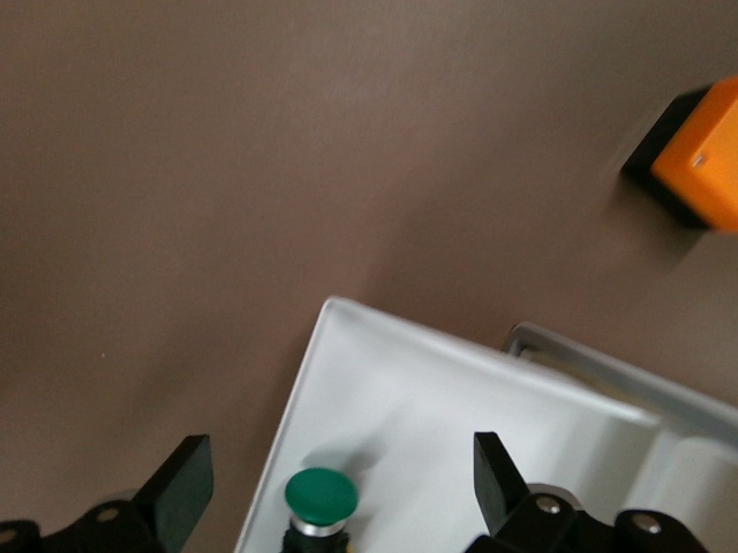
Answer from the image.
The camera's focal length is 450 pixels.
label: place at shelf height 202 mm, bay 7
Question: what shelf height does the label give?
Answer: 202 mm

Question: How do I reposition the tool tip sideways and up or down so it's aimed at the spot located at (322, 497) in mm?
Answer: The move is 14mm left and 59mm down.

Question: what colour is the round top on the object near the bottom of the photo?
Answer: green

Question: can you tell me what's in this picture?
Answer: a gripper's black fingers are over a brown surface with a white tray, a green-capped object and an orange and black block in view.

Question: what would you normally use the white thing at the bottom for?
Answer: holding or carrying items

